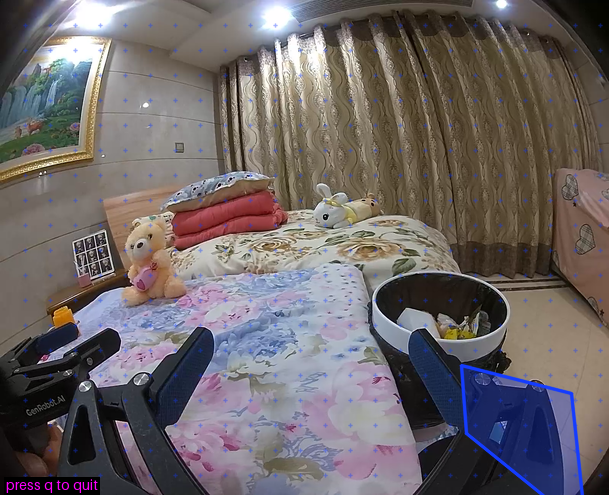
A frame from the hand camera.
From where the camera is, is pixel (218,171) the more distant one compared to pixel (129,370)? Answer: yes
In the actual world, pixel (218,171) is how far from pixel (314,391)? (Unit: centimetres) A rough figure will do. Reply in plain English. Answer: distance from pixel (218,171) to pixel (314,391) is roughly 224 centimetres
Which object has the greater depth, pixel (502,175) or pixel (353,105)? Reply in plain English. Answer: Between pixel (502,175) and pixel (353,105), the greater distance from the camera belongs to pixel (353,105).
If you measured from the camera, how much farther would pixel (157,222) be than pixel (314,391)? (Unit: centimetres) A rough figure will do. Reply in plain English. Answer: The distance from the camera to pixel (157,222) minus the distance to pixel (314,391) comes out to 32 centimetres.
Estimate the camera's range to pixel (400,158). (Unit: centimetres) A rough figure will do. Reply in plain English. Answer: From where the picture was taken, pixel (400,158) is about 146 centimetres away.
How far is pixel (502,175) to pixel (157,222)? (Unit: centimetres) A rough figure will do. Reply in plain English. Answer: The vector from pixel (502,175) to pixel (157,222) has a length of 192 centimetres.
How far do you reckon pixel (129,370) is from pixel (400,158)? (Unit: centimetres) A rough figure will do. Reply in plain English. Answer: A string stretched from pixel (129,370) to pixel (400,158) would measure 175 centimetres.
